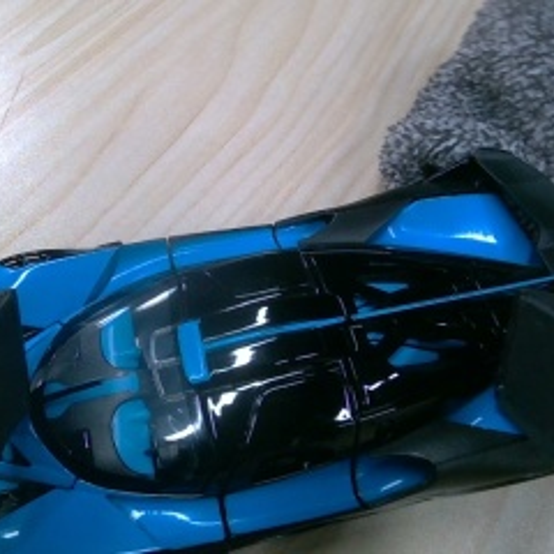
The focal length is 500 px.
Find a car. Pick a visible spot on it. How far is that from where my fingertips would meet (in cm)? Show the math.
Where the fingertips would meet: at (255, 310), depth ≈ 11.4 cm
Car: at (264, 361), depth ≈ 8.8 cm
Ahead = object depth − fingertip depth = 8.8 − 11.4 = -2.6 cm
Right of the fingertips ≈ 0.0 cm
Down from the fingertips ≈ 0.7 cm
Straight-line distance = √(ahead² + right² + down²) = √((-2.6)² + 0.0² + 0.7²) = 2.7 cm
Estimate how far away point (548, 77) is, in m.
0.126
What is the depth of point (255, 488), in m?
0.088
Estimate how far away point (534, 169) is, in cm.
11.2
